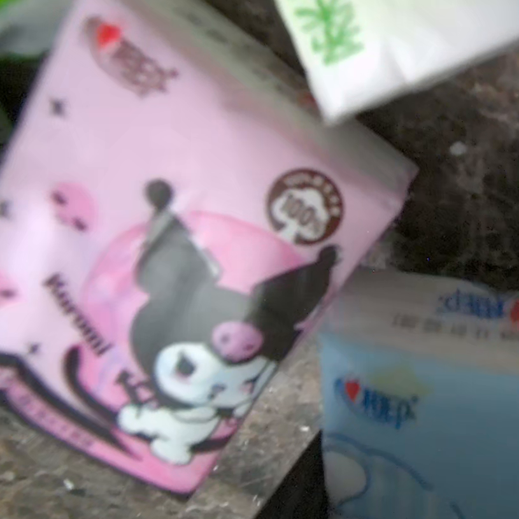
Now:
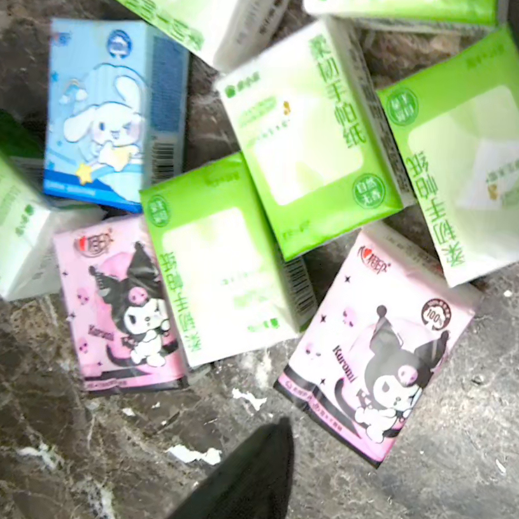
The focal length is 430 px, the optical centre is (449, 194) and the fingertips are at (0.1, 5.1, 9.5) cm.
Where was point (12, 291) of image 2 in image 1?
out of view
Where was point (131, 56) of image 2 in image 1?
out of view
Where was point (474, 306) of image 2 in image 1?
[398, 190]
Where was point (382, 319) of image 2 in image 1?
[163, 216]
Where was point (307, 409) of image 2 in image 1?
[5, 405]
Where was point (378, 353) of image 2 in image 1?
[160, 293]
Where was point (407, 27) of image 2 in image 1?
out of view
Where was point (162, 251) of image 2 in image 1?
out of view
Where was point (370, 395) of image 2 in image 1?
[150, 382]
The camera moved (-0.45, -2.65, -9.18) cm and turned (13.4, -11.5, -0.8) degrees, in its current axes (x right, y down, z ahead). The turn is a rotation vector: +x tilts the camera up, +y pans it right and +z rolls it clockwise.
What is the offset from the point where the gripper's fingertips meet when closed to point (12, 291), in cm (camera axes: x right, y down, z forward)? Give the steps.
Same point in image 1: out of view, so can't triangulate
Depth by eye ~ 19.8 cm
Right of the camera ~ -20.2 cm
Down from the camera ~ 4.2 cm
Offset = (right, down, depth) - fingertips = (-20.2, 4.2, 19.8) - (0.1, 5.1, 9.5) = (-20.3, -0.9, 10.3) cm
Between the fingers? no
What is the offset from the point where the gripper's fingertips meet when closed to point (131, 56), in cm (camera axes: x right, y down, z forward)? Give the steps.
Same point in image 1: out of view, so can't triangulate
Depth by eye ~ 17.6 cm
Right of the camera ~ -13.1 cm
Down from the camera ~ -5.3 cm
Offset = (right, down, depth) - fingertips = (-13.1, -5.3, 17.6) - (0.1, 5.1, 9.5) = (-13.2, -10.4, 8.1) cm
Between the fingers? no
